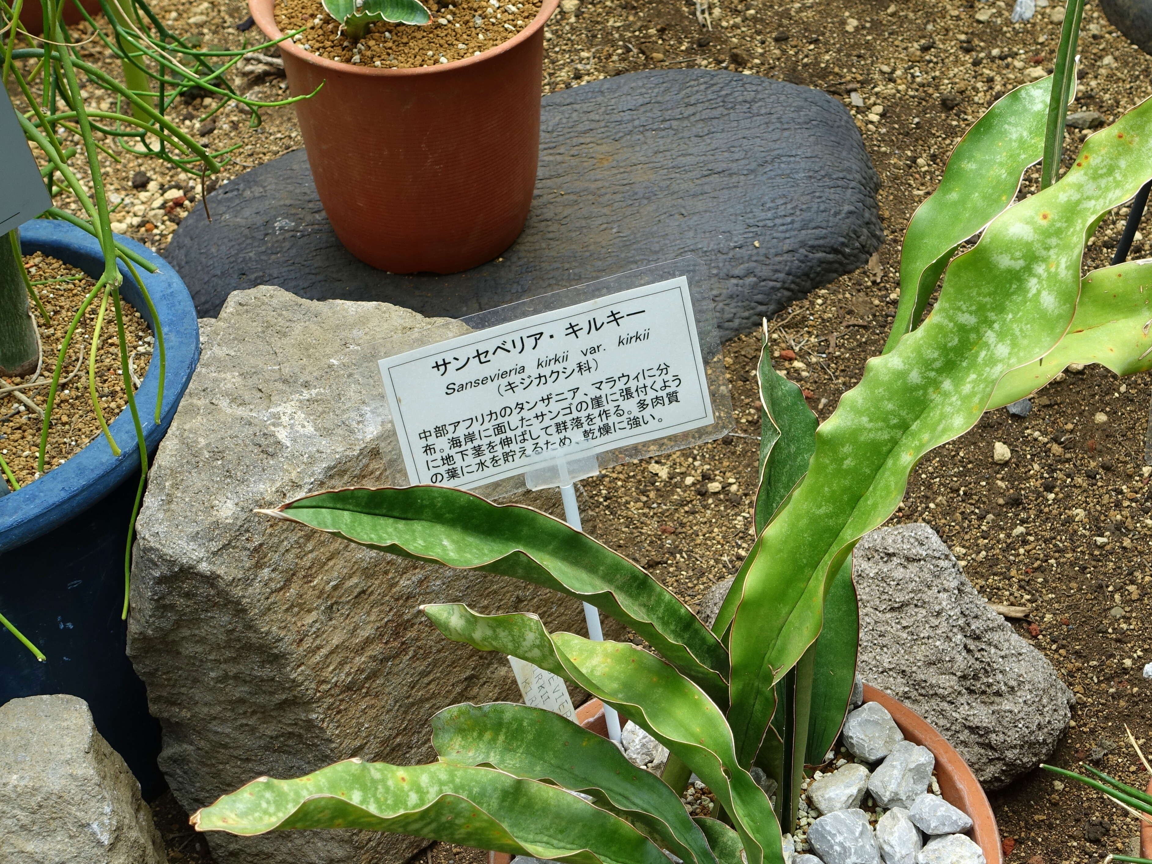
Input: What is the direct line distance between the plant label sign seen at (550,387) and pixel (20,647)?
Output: 39.0 centimetres
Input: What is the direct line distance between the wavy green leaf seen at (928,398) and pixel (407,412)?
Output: 27.3 centimetres
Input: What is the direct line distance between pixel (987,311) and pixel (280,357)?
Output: 50.3 centimetres
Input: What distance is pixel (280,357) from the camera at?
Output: 120.5 centimetres
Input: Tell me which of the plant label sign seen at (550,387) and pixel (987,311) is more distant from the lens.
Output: The plant label sign seen at (550,387)
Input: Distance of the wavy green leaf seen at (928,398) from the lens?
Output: 89.0 centimetres
